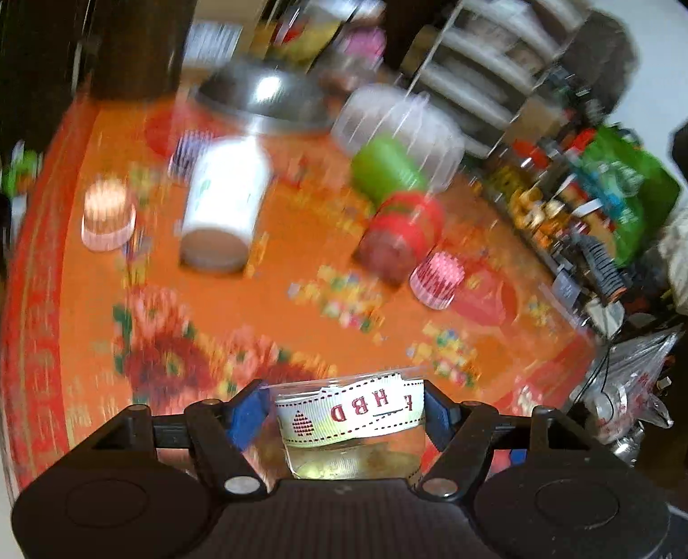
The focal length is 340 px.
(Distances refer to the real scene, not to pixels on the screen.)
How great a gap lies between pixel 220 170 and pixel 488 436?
227 millimetres

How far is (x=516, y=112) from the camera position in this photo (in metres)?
0.588

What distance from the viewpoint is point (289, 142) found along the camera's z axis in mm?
431

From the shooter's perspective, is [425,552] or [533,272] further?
[533,272]

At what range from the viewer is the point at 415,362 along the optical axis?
262 mm

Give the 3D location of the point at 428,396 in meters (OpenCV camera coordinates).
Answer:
(0.034, 0.046, 0.123)

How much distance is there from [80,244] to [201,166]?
11.5cm

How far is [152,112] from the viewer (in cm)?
36.8

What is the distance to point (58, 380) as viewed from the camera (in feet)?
0.451

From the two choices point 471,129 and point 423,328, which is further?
point 471,129

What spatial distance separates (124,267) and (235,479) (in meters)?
0.210

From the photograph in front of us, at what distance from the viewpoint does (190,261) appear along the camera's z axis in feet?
0.775

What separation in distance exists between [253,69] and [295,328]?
1.354 ft

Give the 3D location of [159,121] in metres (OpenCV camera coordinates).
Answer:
(-0.239, -0.213, 0.355)

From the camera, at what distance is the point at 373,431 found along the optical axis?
0.393 ft

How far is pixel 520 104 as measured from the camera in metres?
0.572

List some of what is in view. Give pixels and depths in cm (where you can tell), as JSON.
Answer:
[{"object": "clear cup", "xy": [352, 422]}, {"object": "round table", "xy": [273, 297], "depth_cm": 24.7}]

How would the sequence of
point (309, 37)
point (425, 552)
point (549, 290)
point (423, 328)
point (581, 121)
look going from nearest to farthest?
1. point (425, 552)
2. point (423, 328)
3. point (549, 290)
4. point (309, 37)
5. point (581, 121)
